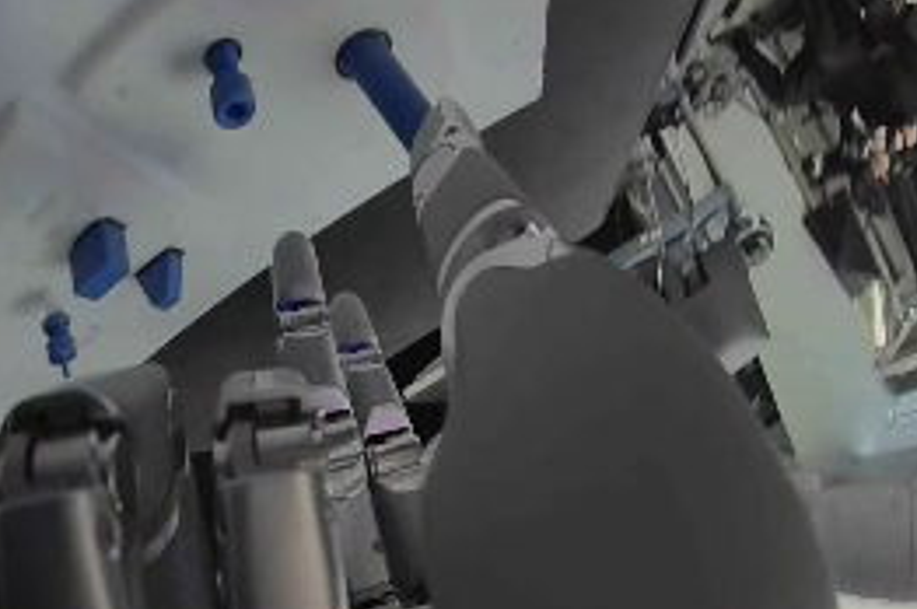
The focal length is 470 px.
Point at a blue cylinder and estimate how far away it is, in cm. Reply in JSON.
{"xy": [365, 61], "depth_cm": 14.6}
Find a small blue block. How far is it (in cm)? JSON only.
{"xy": [96, 253], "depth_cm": 13.6}
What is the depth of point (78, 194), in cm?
12.2
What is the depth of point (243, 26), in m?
0.12
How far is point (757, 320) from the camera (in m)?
1.22
